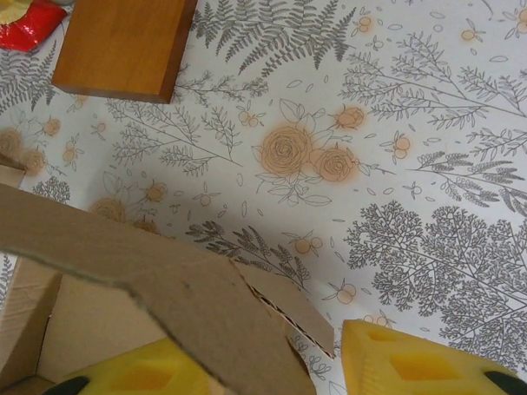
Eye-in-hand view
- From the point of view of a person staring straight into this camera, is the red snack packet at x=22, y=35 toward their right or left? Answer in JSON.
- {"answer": "right"}
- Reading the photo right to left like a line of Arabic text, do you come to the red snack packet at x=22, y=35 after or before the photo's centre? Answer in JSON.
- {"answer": "after"}
